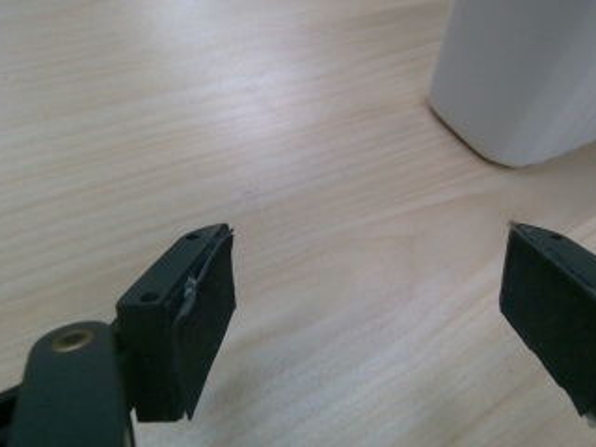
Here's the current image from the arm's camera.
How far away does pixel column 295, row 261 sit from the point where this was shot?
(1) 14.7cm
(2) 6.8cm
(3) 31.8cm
1
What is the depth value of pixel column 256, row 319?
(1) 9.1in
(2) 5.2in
2
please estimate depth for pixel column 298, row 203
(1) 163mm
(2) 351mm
1
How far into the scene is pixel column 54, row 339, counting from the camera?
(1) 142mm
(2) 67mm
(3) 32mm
2
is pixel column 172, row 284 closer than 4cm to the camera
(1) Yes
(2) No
2
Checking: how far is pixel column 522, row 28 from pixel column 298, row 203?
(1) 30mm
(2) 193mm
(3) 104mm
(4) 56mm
3
